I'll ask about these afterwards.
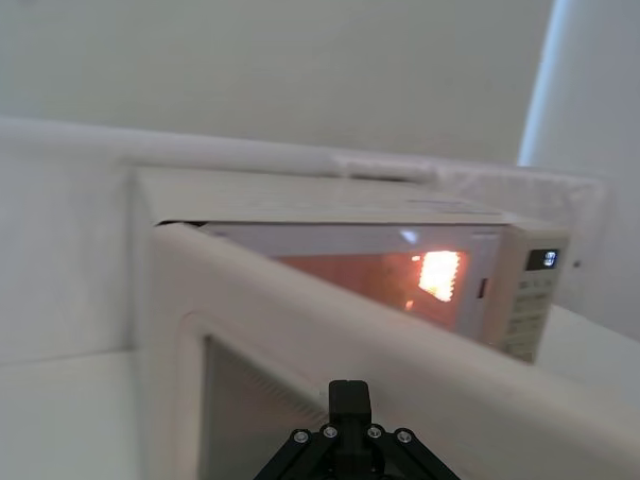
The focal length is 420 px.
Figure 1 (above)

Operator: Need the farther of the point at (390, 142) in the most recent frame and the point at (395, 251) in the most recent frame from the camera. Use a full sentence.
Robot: The point at (390, 142) in the most recent frame is further away.
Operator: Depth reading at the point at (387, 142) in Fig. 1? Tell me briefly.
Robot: I'd say 32.6 inches.
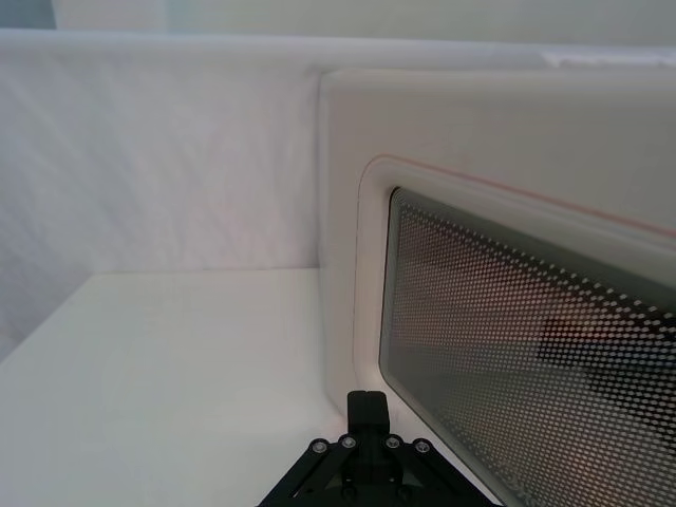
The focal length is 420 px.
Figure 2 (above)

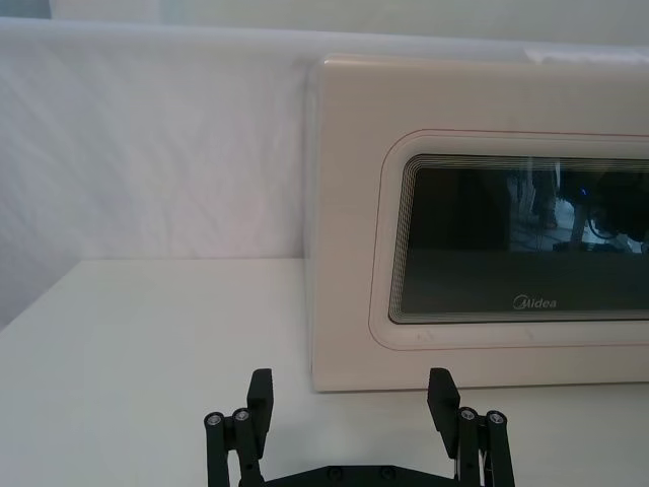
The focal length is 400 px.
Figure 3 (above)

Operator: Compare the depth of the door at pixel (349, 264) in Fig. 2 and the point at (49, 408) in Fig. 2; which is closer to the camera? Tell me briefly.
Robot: That's the door at pixel (349, 264) in Fig. 2.
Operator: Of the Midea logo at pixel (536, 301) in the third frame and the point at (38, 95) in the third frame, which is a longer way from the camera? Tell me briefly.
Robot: That's the point at (38, 95) in the third frame.
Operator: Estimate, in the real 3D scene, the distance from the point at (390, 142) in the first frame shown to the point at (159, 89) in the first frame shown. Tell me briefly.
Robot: Looks like 17.2 inches.
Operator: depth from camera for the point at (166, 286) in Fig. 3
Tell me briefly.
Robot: The depth is 18.9 inches.
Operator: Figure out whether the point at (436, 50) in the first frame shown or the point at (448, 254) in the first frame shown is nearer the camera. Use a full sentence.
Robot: The point at (448, 254) in the first frame shown is the nearer one.
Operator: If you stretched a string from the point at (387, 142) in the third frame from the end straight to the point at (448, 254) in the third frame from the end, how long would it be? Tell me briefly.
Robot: Straight line: 18.5 inches.
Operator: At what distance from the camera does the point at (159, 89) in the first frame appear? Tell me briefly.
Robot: I'd estimate 23.1 inches.
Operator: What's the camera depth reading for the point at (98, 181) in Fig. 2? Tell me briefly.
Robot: Somewhere near 19.9 inches.
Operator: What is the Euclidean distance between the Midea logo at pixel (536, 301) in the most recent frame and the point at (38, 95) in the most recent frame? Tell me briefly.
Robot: Somewhere around 21.8 inches.
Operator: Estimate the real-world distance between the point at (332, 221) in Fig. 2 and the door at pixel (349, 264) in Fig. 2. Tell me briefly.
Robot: It comes to 1.2 inches.
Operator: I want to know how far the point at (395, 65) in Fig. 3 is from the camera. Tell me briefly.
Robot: Around 8.7 inches.
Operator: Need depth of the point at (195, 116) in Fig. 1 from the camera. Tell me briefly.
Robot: Looks like 24.6 inches.
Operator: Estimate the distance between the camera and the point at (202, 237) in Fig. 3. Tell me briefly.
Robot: The depth is 21.8 inches.
